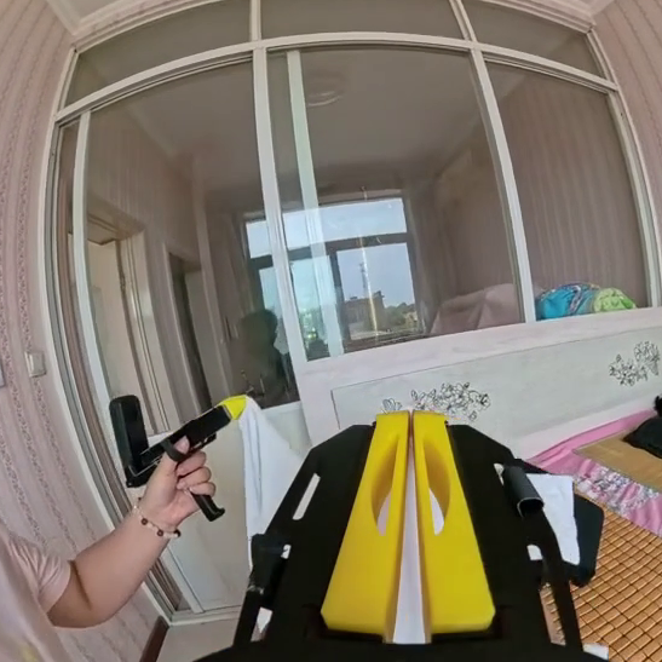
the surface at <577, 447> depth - 112.3 centimetres.
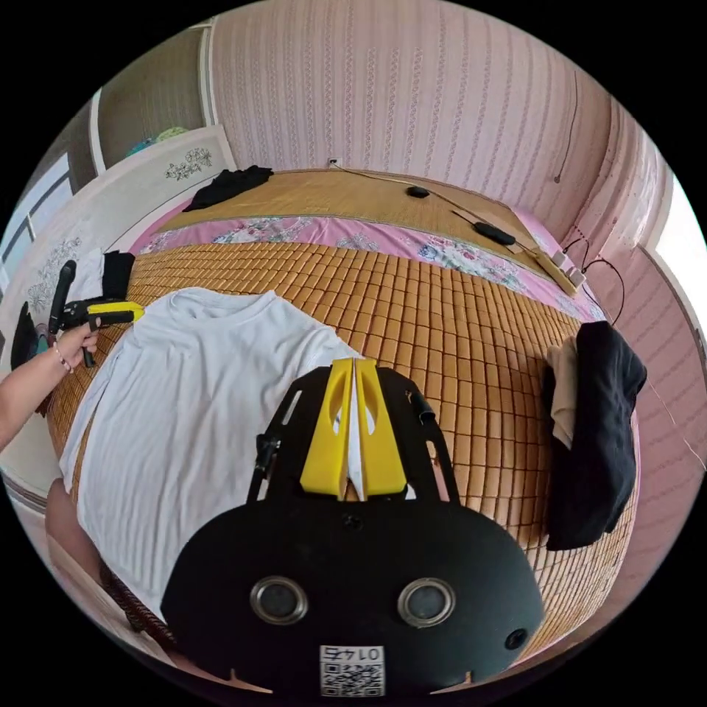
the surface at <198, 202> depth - 78.6 centimetres.
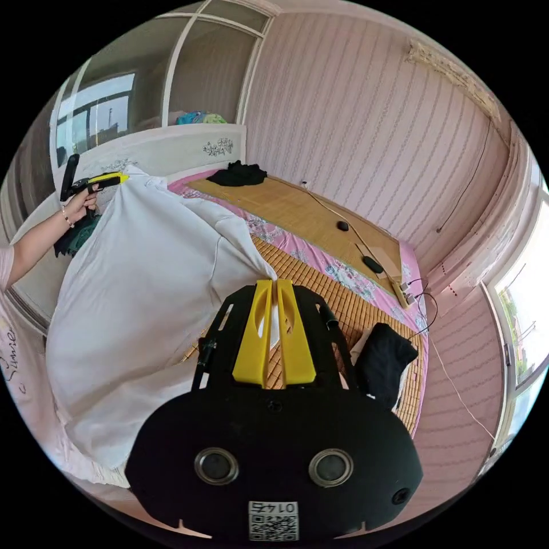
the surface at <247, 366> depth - 6.1 centimetres.
